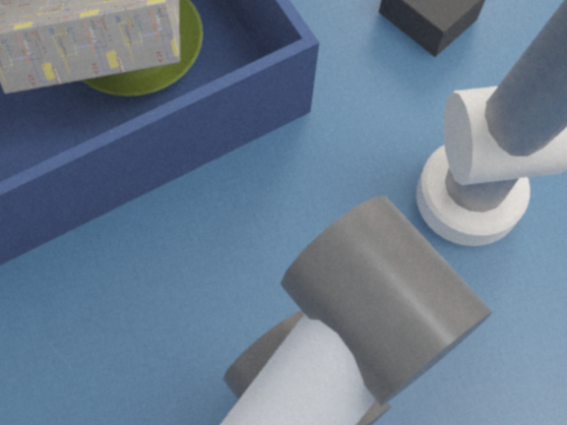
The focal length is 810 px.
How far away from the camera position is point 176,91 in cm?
83.7

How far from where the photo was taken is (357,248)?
1.457ft

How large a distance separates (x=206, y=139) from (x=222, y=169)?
51 millimetres

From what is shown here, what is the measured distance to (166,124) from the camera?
70.3 centimetres

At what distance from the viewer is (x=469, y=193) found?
73.2cm

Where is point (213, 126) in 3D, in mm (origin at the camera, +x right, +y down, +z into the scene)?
(-65, -80, 751)

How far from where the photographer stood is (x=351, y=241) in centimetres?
44.5

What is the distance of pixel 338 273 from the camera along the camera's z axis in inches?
17.47

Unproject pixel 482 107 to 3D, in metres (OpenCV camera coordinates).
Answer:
(0.156, -0.082, 0.646)

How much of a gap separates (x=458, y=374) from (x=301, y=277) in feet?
1.084

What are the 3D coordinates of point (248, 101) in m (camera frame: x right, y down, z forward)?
(-0.032, -0.102, 0.747)

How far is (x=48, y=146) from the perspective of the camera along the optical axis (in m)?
0.806

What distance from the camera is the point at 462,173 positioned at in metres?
0.674

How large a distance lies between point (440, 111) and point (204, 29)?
0.864 feet

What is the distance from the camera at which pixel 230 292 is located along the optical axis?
755 mm
